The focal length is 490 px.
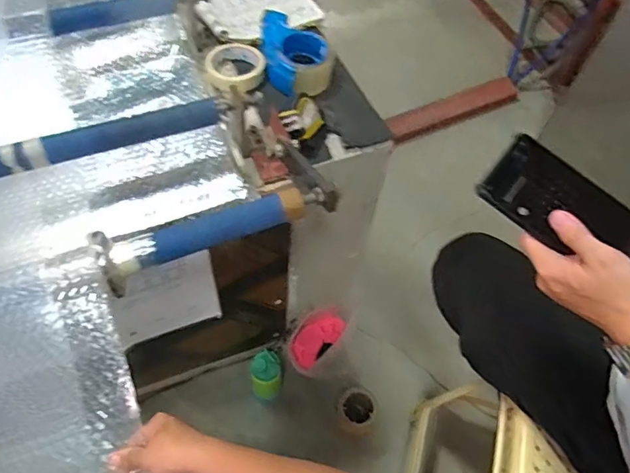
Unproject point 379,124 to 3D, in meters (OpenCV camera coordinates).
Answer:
(0.102, -0.179, 0.808)

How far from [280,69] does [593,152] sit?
1.286 m

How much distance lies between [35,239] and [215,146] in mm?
283

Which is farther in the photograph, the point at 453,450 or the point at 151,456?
the point at 453,450

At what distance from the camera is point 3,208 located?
0.620 m

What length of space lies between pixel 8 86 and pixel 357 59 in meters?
1.907

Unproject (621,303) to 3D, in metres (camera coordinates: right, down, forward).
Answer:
(0.265, 0.059, 0.433)

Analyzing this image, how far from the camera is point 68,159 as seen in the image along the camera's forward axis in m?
0.631

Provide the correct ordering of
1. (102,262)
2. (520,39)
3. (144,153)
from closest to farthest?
1. (102,262)
2. (144,153)
3. (520,39)

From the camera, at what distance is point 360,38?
7.622 feet

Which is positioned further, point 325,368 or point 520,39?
point 520,39

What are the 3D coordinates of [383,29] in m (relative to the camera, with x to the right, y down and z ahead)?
(0.305, -0.929, 2.280)

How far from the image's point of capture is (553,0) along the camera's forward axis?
8.040 feet

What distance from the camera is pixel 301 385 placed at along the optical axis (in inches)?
43.74

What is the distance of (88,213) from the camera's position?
2.155ft

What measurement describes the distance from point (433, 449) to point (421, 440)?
132 mm

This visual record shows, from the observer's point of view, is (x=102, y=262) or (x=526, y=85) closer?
(x=102, y=262)

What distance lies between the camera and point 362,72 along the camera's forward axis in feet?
7.870

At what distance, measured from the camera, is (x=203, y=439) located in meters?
0.437

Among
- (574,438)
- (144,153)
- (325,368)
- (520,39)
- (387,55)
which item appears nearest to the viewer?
(574,438)

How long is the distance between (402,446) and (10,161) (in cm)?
108.4

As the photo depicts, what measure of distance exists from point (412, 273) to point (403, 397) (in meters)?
0.359

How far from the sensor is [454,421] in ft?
4.151
